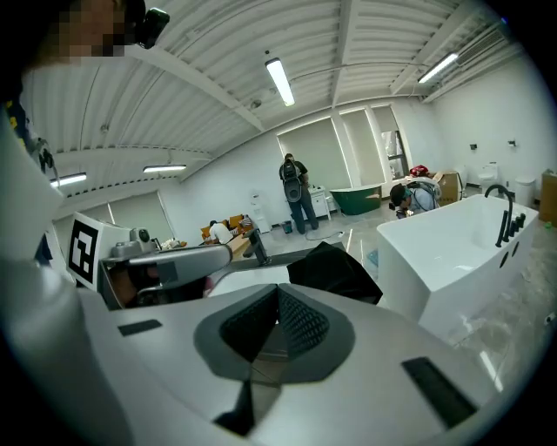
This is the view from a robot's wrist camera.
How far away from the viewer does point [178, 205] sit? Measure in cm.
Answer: 428.0 centimetres.
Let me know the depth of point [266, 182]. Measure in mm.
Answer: 3758 millimetres.
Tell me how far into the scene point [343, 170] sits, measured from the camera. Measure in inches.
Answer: 128.9 inches.
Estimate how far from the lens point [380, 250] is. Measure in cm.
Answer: 90.5 centimetres.
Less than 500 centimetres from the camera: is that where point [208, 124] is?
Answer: Yes.
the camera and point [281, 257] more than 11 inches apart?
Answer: Yes.
